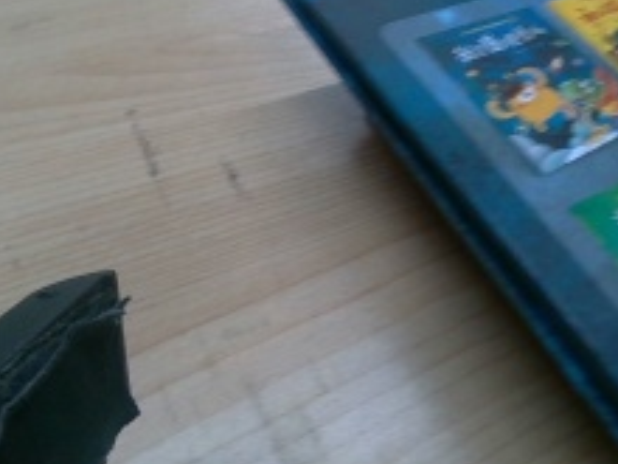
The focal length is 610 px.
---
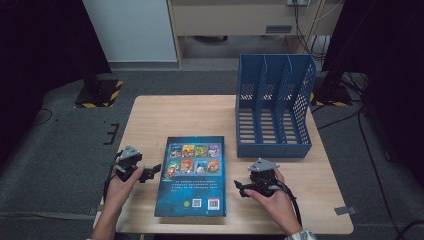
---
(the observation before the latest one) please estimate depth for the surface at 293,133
Approximately 0.199 metres.
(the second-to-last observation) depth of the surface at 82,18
Approximately 0.225 metres.
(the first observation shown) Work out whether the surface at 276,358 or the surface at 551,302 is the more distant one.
The surface at 276,358.
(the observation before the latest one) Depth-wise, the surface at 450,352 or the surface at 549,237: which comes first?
The surface at 549,237.
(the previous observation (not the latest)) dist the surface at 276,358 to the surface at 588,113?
Approximately 0.099 metres.
